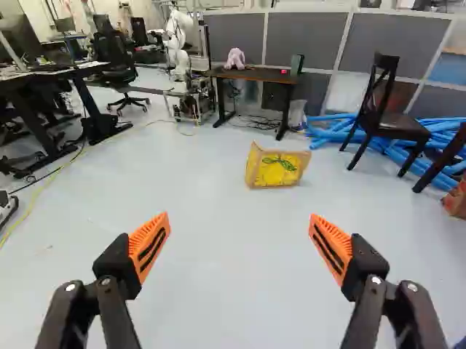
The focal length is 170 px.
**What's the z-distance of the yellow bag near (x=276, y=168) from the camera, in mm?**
It's 1380 millimetres away.

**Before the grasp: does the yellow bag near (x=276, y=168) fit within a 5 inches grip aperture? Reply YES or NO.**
NO

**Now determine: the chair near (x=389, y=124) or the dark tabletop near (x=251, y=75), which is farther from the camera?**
That would be the dark tabletop.

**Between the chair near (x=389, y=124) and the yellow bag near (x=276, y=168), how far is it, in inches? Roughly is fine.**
Best guess: 37 inches.

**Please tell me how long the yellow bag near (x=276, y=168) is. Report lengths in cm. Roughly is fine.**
Probably 46 centimetres.

